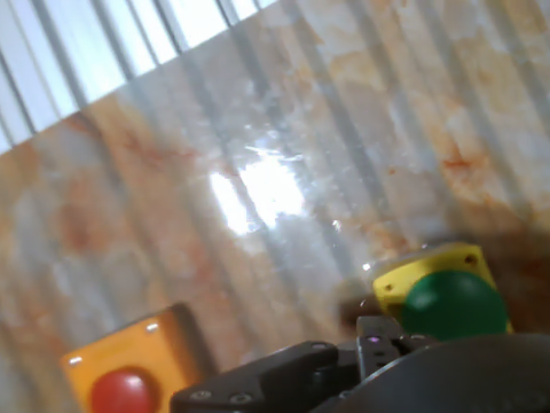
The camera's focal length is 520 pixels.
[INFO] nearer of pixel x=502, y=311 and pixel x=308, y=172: pixel x=502, y=311
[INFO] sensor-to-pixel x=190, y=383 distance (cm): 35.2
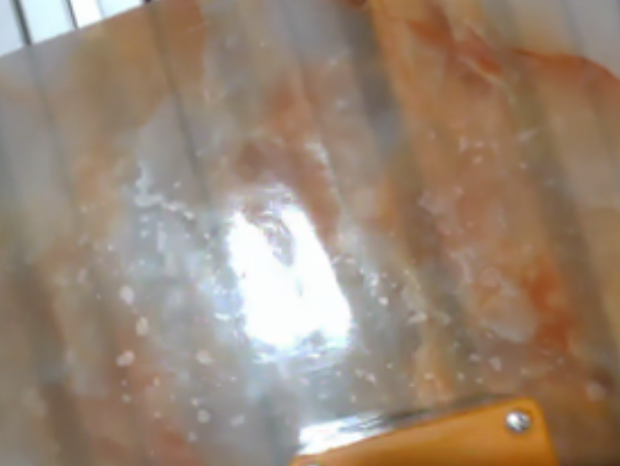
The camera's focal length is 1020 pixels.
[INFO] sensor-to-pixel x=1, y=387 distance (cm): 35.3
